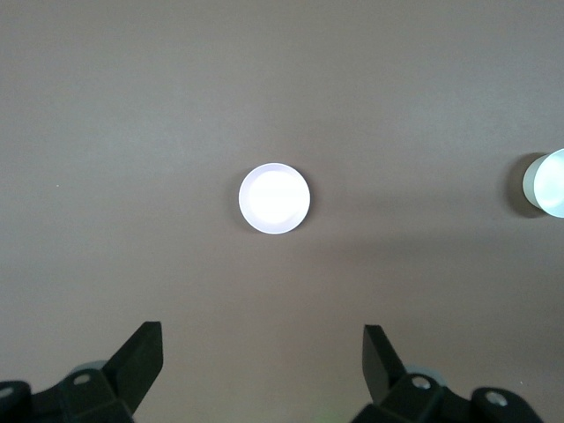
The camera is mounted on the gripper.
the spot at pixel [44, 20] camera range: 22.7 inches
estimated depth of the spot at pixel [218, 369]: 25.9 inches
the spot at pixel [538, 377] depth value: 26.2 inches
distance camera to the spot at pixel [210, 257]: 24.9 inches
